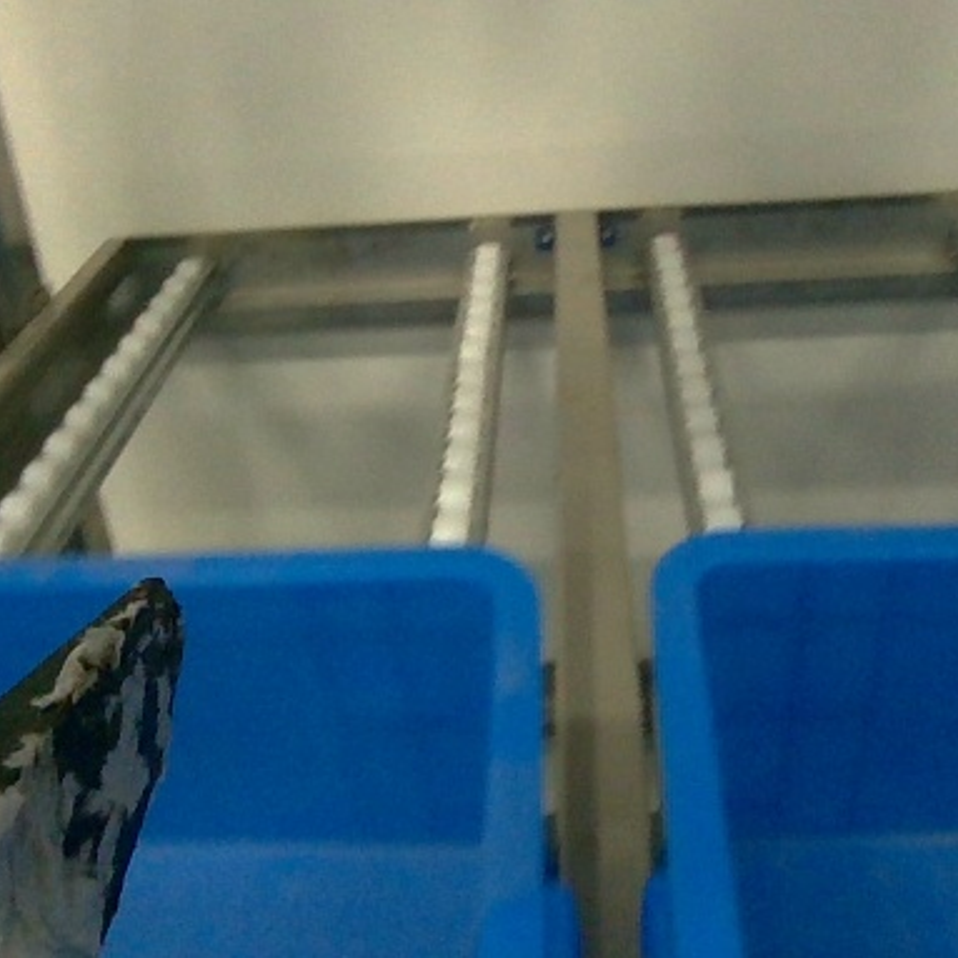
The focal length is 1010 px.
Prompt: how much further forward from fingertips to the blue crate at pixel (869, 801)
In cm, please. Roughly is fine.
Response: 18 cm

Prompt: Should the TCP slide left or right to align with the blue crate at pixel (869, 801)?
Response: Right

